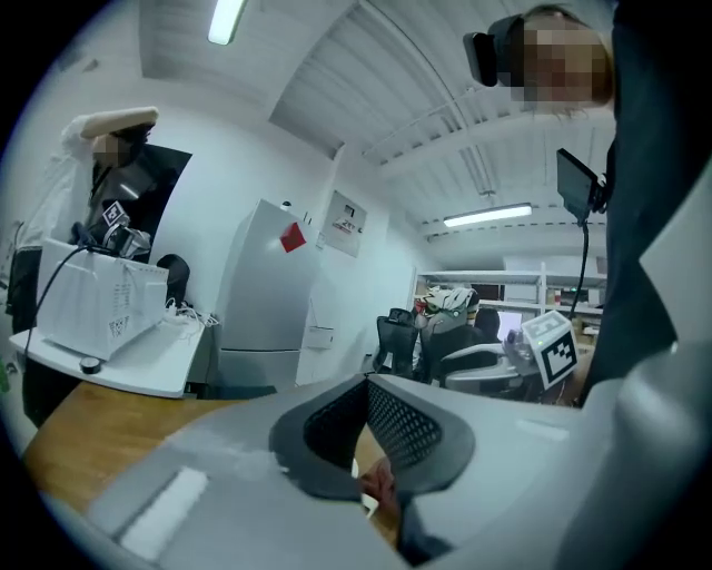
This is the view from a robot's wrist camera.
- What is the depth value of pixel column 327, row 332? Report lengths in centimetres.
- Looking through the camera, pixel column 327, row 332 is about 161.4cm away.
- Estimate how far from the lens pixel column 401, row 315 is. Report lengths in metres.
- Relative to the camera, pixel column 401, row 315 sits at a depth of 1.730m.
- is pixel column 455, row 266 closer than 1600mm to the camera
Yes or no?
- No
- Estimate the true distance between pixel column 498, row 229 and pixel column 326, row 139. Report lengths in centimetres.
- distance from pixel column 498, row 229 to pixel column 326, row 139 is roughly 310.3cm
